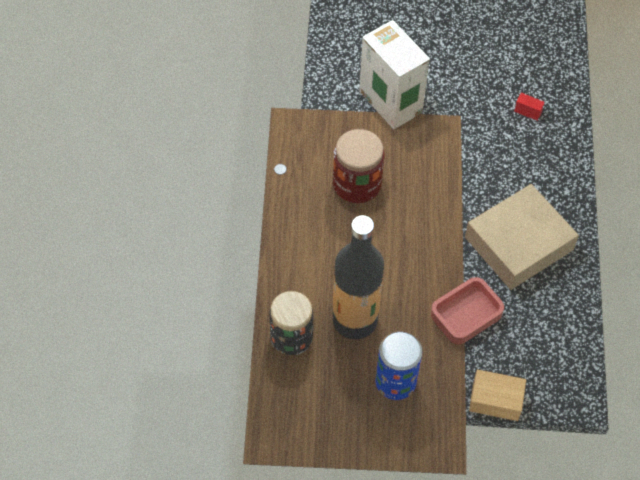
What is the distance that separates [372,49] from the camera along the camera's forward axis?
7.189ft

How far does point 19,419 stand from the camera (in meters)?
2.972

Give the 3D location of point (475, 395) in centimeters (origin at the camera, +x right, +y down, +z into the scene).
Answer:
(24.5, 24.5, 198.4)

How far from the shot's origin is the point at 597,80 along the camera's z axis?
3511 mm

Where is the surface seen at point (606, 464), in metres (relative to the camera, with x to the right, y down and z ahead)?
(0.669, 0.524, 2.935)

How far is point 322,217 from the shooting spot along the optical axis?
7.192ft

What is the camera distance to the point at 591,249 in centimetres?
216.9

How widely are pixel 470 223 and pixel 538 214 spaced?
0.119 m

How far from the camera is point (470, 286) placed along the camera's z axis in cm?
211.5

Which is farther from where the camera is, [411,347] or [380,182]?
[380,182]

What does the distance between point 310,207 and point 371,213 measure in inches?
4.22

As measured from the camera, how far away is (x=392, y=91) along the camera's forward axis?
2.210 m

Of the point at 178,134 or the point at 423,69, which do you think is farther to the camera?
the point at 178,134

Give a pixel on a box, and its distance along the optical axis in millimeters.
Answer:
(521, 236), 2121 millimeters

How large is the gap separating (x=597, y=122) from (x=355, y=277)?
5.671 feet

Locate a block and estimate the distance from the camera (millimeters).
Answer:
(497, 395), 1985 millimeters

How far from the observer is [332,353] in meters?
2.059

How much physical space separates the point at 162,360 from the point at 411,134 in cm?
106.3

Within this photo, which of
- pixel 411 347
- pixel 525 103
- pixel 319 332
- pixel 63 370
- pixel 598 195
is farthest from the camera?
pixel 598 195
